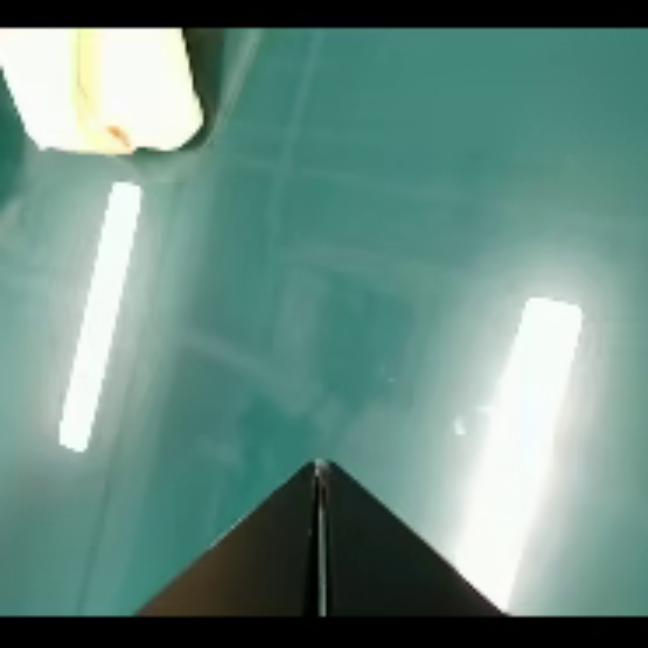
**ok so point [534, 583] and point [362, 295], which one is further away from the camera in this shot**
point [362, 295]

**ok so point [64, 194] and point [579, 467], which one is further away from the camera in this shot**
point [64, 194]

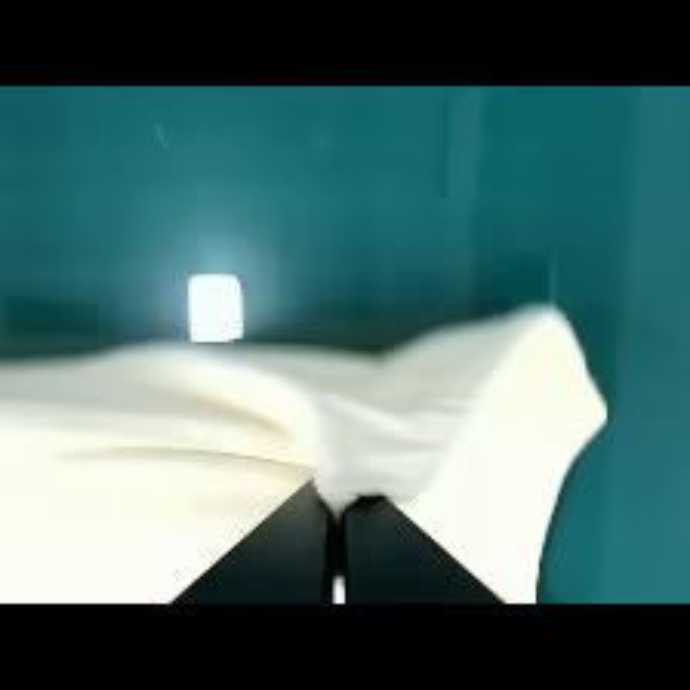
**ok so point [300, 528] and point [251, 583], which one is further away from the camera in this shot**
point [300, 528]

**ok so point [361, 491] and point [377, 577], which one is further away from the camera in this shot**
point [361, 491]

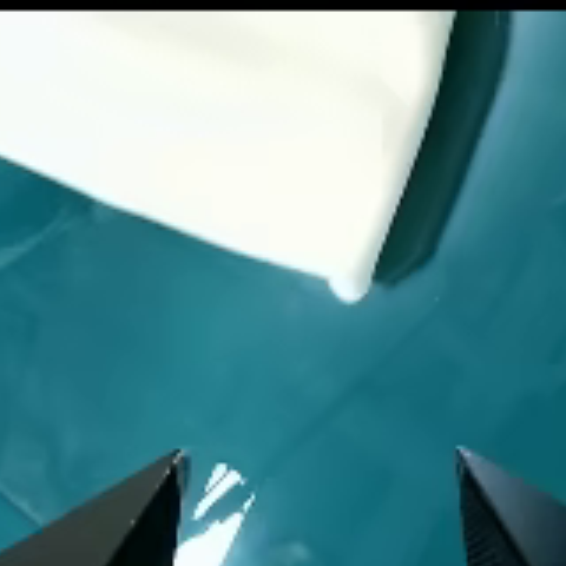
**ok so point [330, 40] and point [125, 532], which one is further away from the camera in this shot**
point [330, 40]

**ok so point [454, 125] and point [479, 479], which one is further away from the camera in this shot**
point [454, 125]

